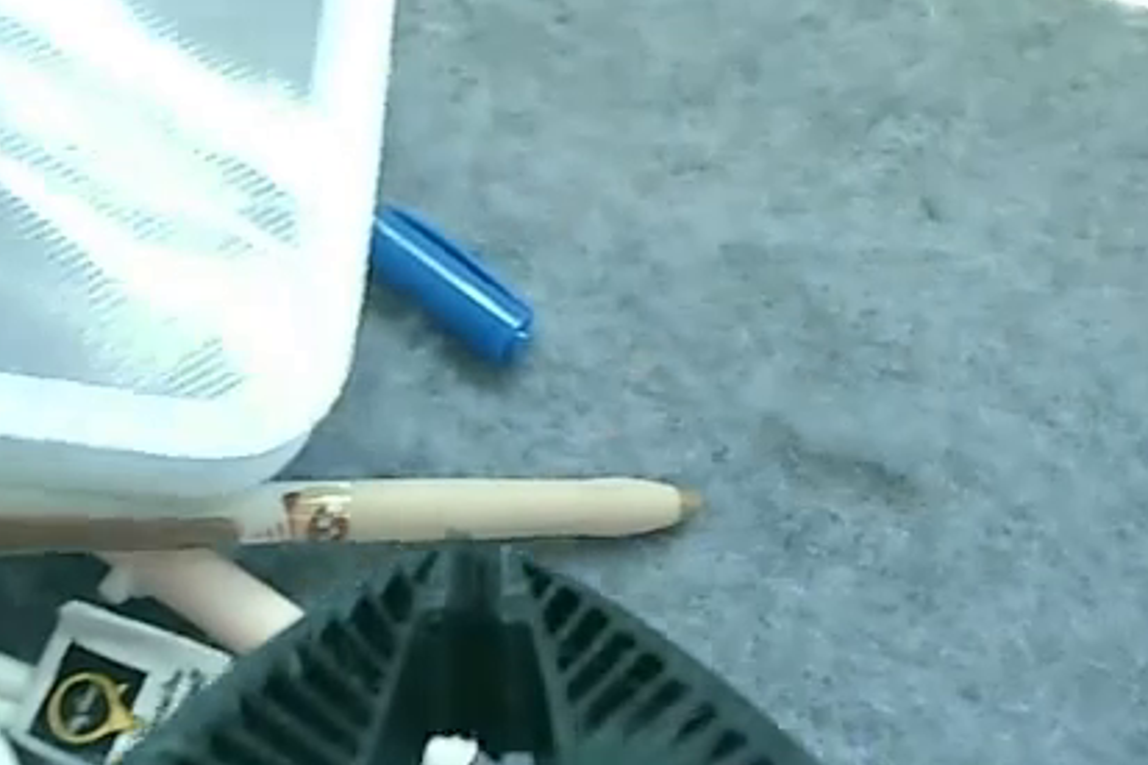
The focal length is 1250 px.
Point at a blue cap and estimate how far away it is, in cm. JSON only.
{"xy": [454, 282], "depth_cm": 24.2}
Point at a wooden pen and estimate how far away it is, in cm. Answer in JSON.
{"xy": [315, 516], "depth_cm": 21.5}
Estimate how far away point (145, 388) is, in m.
0.227
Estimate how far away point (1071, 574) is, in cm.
25.4
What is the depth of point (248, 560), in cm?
22.7
